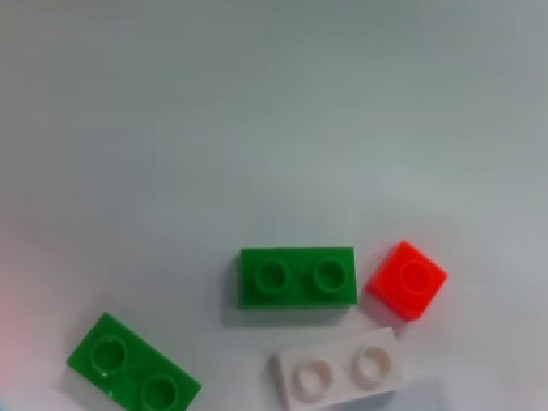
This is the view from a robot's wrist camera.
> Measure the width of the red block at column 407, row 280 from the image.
Maybe 1.6 centimetres.
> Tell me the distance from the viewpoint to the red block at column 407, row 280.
Somewhere near 21.7 centimetres.
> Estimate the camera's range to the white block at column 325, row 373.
20.4 centimetres.
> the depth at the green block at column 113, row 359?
19.9 centimetres.
